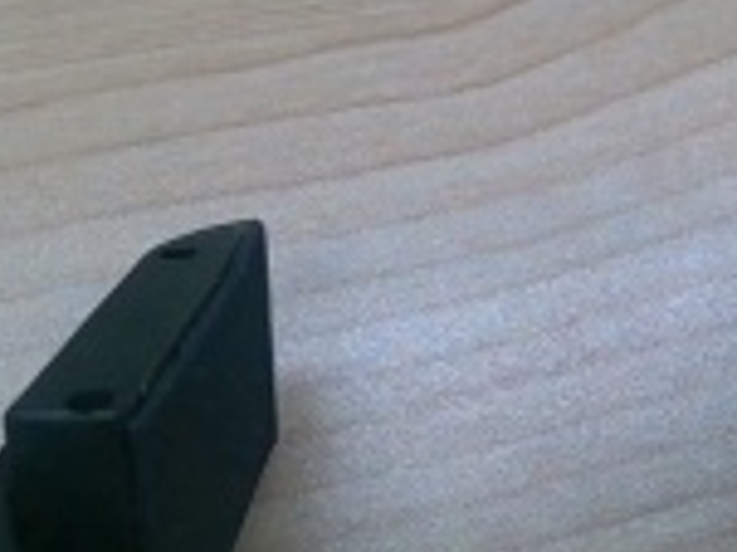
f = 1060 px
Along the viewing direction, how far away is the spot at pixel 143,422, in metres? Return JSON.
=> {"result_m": 0.069}
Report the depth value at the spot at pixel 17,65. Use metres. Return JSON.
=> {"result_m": 0.137}
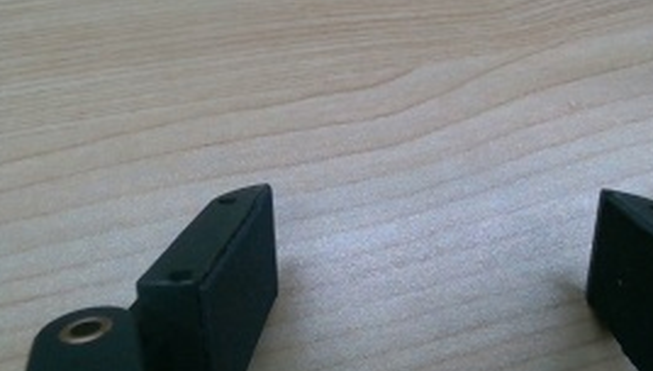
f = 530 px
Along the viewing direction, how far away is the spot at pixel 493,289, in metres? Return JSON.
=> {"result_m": 0.107}
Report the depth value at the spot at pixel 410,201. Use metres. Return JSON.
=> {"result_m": 0.119}
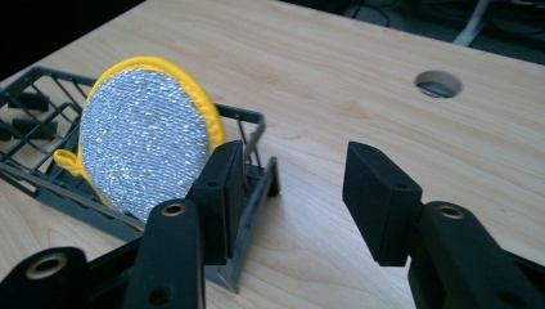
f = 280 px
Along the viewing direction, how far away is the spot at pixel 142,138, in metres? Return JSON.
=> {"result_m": 0.173}
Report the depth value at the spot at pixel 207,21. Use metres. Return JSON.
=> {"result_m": 0.473}
